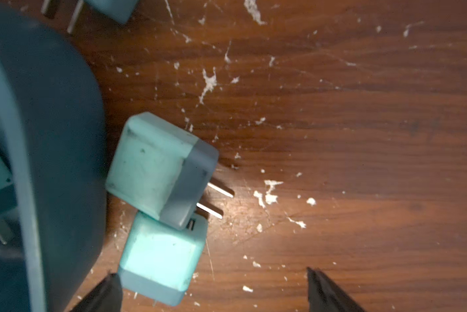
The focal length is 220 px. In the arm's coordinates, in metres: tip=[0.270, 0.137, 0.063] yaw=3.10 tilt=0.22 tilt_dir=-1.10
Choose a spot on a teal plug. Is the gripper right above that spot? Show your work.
Teal plug: at (162, 251)
Spot straight below the gripper: (218, 223)
Gap right in the image ≈ -0.028 m
Gap up in the image ≈ -0.001 m
Image right, in the arm's axes = (cos(yaw), sin(yaw)) = (cos(3.10), sin(3.10)) = (-0.999, 0.042)
Image up, in the arm's axes = (-sin(yaw), cos(yaw)) = (-0.042, -0.999)
Move = gap right * image right + gap up * image up = -0.028 * (-0.999, 0.042) + (-0.001) * (-0.042, -0.999) = (0.028, 0.000) m
Goal = tip + move = (0.270, 0.137) + (0.028, 0.000) = (0.298, 0.137) m
Distance to move = sqrt(0.028^2 + 0.000^2) = 0.028 m
Lined up (within 0.02 m)? 0.028 >= 0.02, so no
